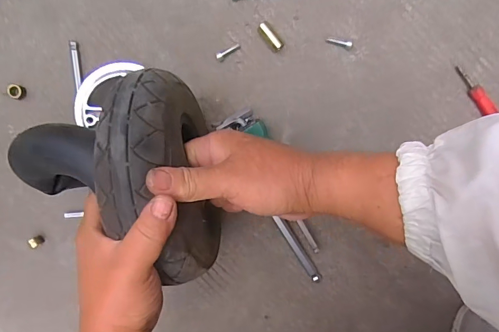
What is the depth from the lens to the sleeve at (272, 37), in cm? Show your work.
Edge pixels: (259, 23), (281, 49)
Physical size across the line of sight ≈ 3.6 cm
Apparent size = sqrt((281 - 259)^2 + (49 - 23)^2) = 34 px
Focal length ≈ 390 px
Distance = focal length * physical size / apparent size = 390 * 3.6 / 34 = 41.3 cm
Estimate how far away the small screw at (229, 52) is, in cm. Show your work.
Edge pixels: (216, 59), (240, 46)
Physical size across the line of sight ≈ 2.9 cm
Apparent size = sqrt((240 - 216)^2 + (59 - 46)^2) = 27 px
Distance = focal length * physical size / apparent size = 390 * 2.9 / 27 = 41.9 cm
